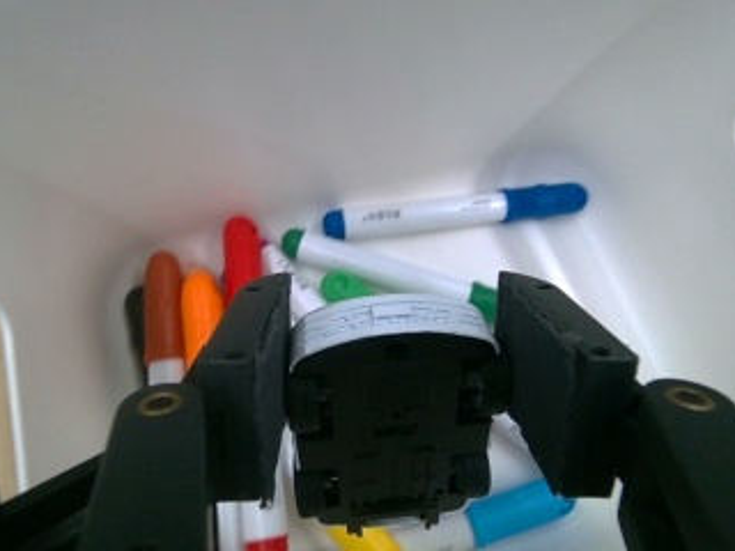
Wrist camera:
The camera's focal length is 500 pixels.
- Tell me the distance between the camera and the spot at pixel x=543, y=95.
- 21.2 cm
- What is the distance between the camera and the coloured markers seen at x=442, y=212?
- 24.0 cm
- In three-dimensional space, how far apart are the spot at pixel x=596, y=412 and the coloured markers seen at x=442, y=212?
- 17.4 cm
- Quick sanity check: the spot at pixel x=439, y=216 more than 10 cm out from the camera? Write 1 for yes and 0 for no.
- 1
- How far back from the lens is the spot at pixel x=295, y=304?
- 21.6 cm
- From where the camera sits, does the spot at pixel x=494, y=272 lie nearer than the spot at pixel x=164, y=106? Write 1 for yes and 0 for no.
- 0
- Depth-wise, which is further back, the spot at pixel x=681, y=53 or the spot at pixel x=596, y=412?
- The spot at pixel x=681, y=53
